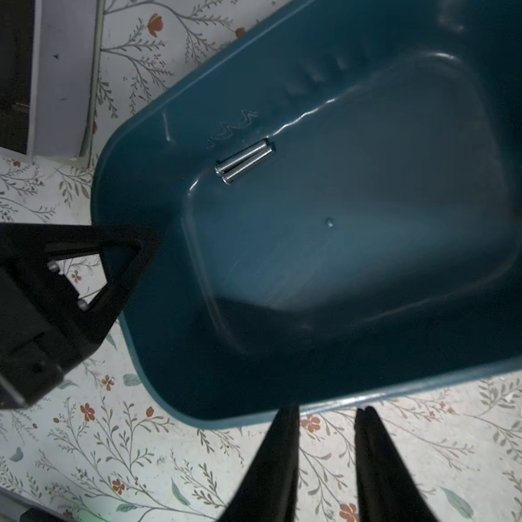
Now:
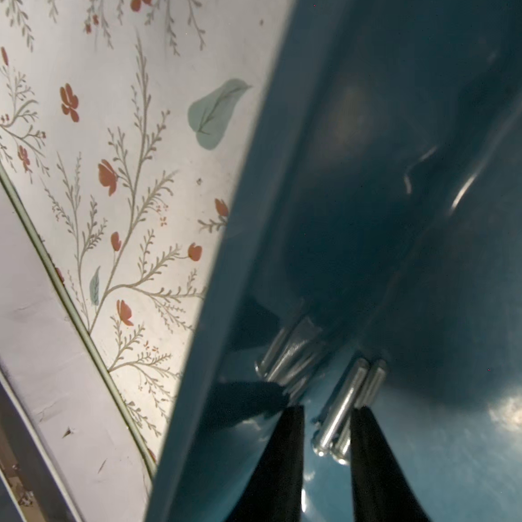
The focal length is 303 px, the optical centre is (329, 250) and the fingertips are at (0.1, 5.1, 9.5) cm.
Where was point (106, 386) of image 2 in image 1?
[93, 57]
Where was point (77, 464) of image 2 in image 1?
[50, 81]
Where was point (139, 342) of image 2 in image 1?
[151, 50]
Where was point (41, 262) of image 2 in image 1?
out of view
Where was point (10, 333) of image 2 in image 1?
out of view
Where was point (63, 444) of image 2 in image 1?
[48, 59]
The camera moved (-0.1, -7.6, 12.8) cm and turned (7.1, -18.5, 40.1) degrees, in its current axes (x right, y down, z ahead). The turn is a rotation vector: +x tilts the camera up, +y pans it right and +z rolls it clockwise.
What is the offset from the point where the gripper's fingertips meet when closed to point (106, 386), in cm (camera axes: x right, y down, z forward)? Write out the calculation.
Same point in image 1: (93, 57)
Lens distortion: small, but non-square pixels can throw off triangulation
Depth by eye ≈ 21.8 cm
Right of the camera ≈ -16.1 cm
Down from the camera ≈ 9.2 cm
From the fingertips = (right, down, depth) - fingertips = (-16.1, 9.2, 21.8) - (0.1, 5.1, 9.5) = (-16.2, 4.1, 12.3) cm
Would closing now pinch that exact spot? no
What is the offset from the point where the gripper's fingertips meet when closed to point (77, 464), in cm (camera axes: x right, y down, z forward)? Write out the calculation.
Same point in image 1: (50, 81)
Lens distortion: small, but non-square pixels can throw off triangulation
Depth by eye ≈ 19.4 cm
Right of the camera ≈ -16.2 cm
Down from the camera ≈ 12.9 cm
From the fingertips = (right, down, depth) - fingertips = (-16.2, 12.9, 19.4) - (0.1, 5.1, 9.5) = (-16.3, 7.8, 9.9) cm
Would closing now pinch that exact spot? no
